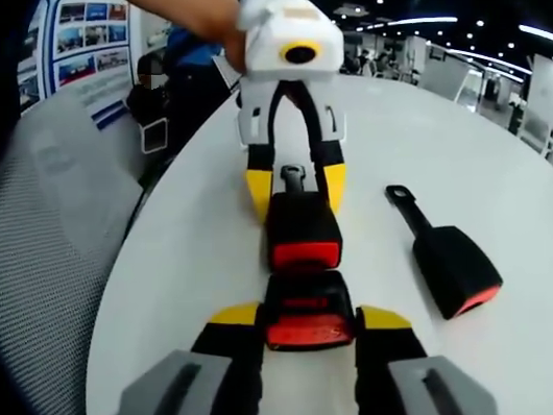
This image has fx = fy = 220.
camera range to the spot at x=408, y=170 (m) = 0.25
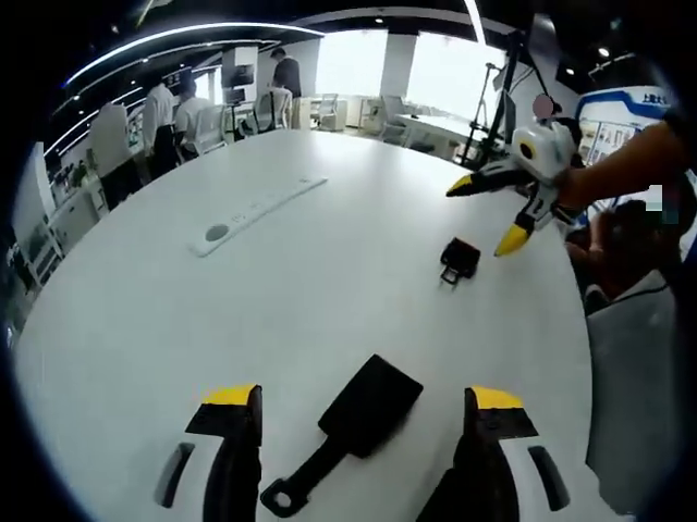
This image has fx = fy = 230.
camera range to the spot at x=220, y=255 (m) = 0.29
